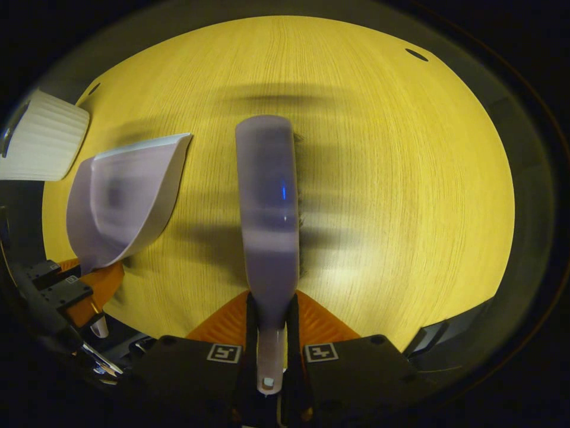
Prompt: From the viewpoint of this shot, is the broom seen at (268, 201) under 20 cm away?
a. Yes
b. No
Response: a. Yes

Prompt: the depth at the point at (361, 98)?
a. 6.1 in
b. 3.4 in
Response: a. 6.1 in

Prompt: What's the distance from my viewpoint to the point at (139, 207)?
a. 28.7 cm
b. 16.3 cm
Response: b. 16.3 cm

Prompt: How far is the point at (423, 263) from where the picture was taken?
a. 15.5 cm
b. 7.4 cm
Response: a. 15.5 cm

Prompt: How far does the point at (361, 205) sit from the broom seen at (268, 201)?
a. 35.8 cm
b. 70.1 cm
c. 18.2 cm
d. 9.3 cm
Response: d. 9.3 cm

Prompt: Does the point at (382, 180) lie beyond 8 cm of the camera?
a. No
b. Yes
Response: b. Yes

